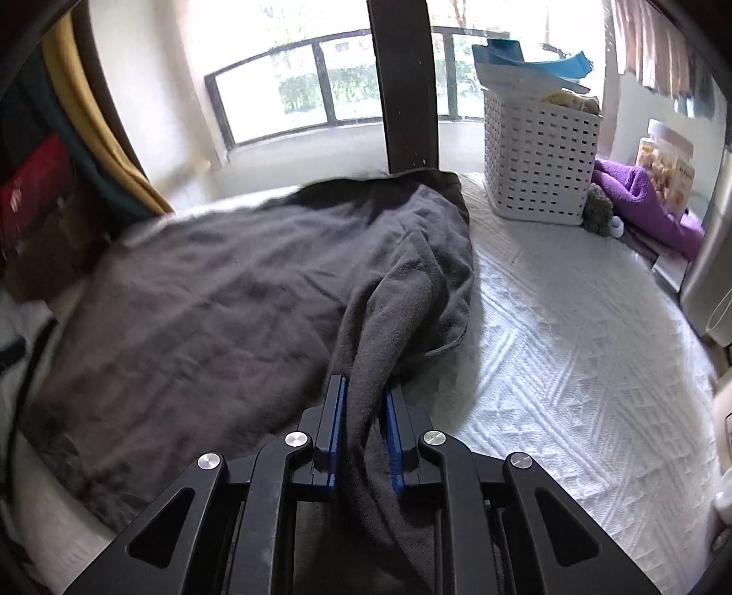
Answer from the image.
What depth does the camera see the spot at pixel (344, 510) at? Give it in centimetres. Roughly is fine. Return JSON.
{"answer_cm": 9}

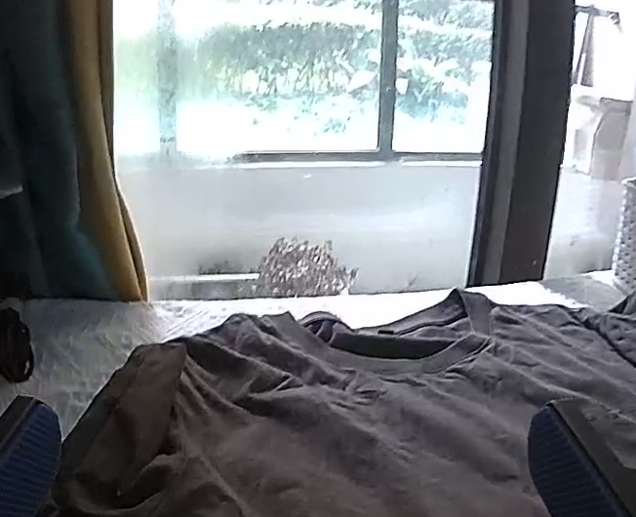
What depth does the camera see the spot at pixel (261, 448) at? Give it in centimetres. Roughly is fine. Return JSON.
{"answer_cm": 34}

